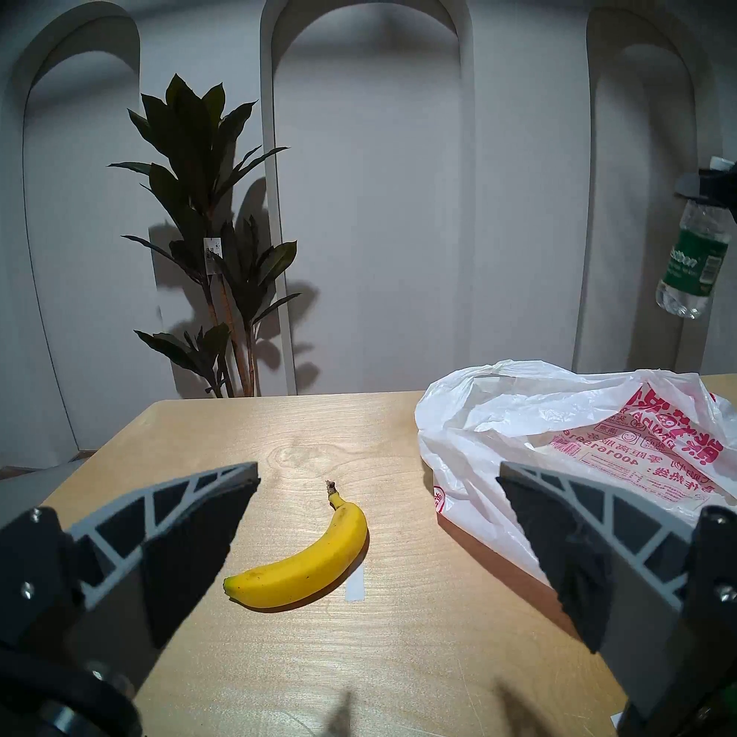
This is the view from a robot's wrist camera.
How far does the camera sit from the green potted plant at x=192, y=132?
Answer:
0.974 metres
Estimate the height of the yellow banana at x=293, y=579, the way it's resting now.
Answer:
0.030 metres
